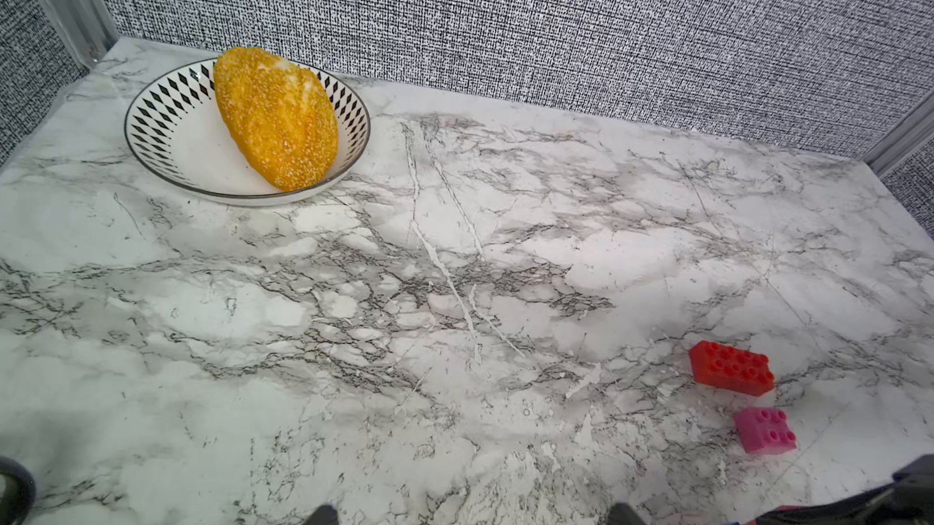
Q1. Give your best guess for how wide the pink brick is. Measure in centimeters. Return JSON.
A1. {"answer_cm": 3.8}

